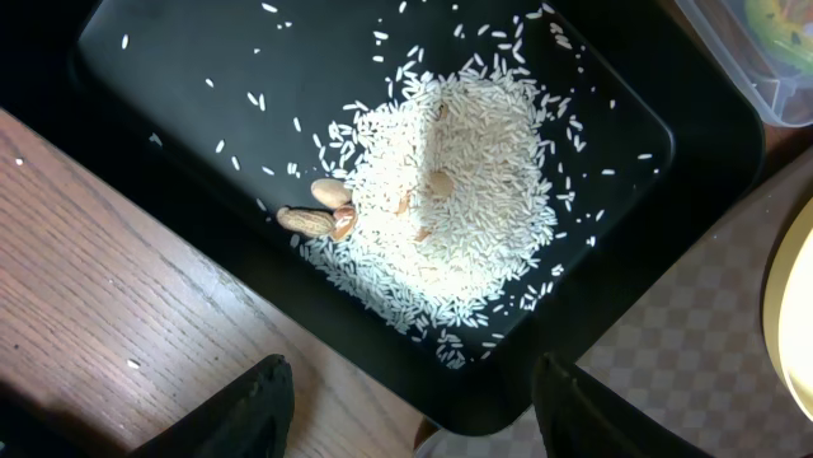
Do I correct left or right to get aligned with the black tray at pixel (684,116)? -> right
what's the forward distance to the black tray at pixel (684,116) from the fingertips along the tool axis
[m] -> 0.122
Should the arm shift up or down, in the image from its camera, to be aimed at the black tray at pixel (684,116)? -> up
